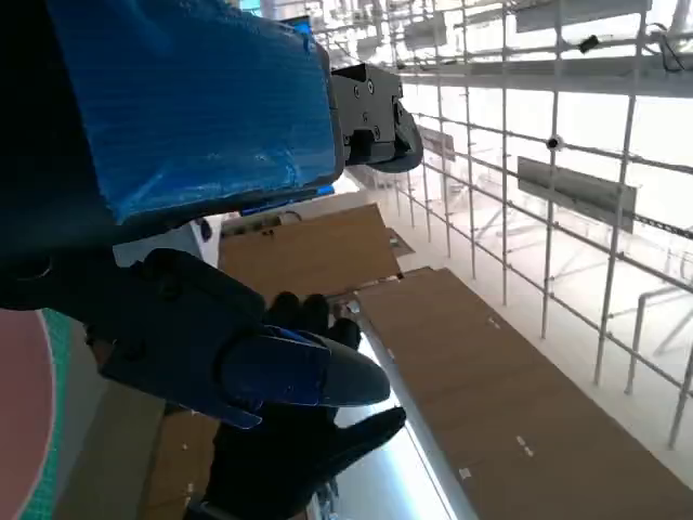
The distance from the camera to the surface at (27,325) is thirty centimetres.
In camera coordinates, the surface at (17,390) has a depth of twenty-eight centimetres.
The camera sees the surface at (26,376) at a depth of twenty-nine centimetres.
